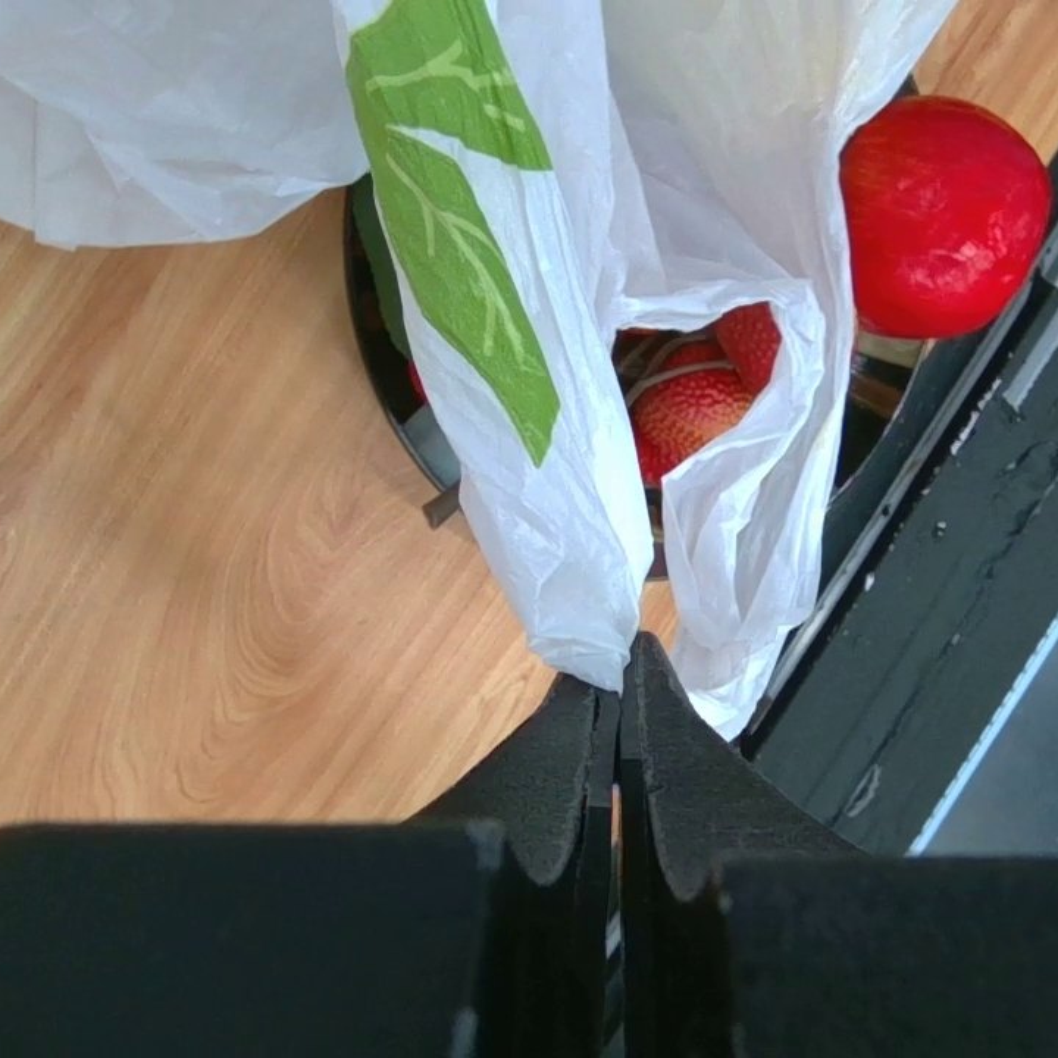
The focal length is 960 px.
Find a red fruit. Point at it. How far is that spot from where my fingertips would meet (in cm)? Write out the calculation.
Where the fingertips would meet: at (619, 659), depth ≈ 14.9 cm
Red fruit: at (941, 171), depth ≈ 28.6 cm
Ahead = object depth - fingertip depth = 28.6 - 14.9 = 13.7 cm
Right of the fingertips ≈ 9.6 cm
Down from the fingertips ≈ -12.9 cm
Straight-line distance = √(ahead² + right² + down²) = √(13.7² + 9.6² + (-12.9)²) = 21.1 cm
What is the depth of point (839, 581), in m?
0.429
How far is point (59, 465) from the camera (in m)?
0.281
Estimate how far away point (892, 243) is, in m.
0.291
